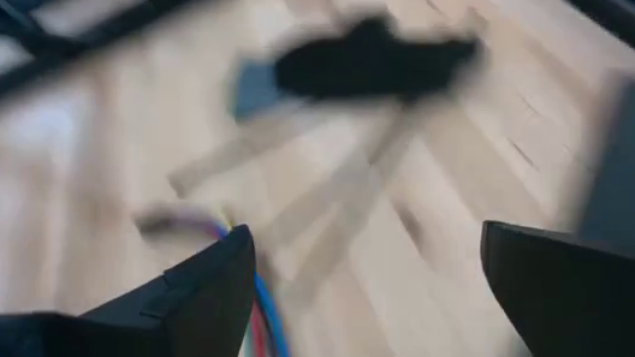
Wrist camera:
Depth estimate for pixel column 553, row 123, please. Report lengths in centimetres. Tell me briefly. From the lens, pixel column 553, row 123 is about 28.1 cm away.
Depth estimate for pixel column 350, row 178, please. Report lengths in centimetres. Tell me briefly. From the lens, pixel column 350, row 178 is about 31.4 cm away.
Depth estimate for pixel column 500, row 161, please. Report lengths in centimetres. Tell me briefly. From the lens, pixel column 500, row 161 is about 28.0 cm away.
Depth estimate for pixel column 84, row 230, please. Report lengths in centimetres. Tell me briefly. From the lens, pixel column 84, row 230 is about 37.9 cm away.
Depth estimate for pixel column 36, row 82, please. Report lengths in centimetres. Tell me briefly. From the lens, pixel column 36, row 82 is about 53.8 cm away.
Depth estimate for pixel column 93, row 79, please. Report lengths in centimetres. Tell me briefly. From the lens, pixel column 93, row 79 is about 50.8 cm away.
